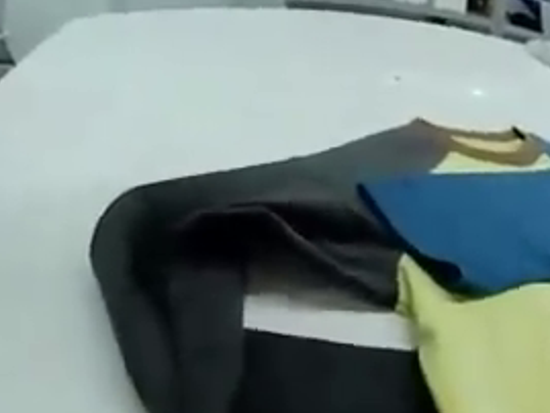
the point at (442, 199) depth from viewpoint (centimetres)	24
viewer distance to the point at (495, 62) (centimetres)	74
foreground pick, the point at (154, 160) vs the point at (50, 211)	point at (50, 211)
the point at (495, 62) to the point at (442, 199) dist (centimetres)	66
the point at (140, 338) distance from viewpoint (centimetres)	14
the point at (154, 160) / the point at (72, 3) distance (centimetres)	243
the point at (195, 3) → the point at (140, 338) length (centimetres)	105
